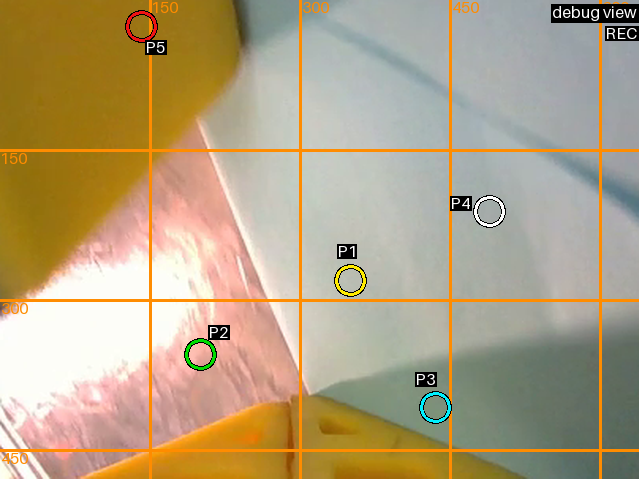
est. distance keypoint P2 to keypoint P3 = 2 in.
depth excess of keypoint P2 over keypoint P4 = 2 in.
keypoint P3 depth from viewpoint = 3 in.
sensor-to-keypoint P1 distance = 3 in.
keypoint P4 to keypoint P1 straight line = 1 in.
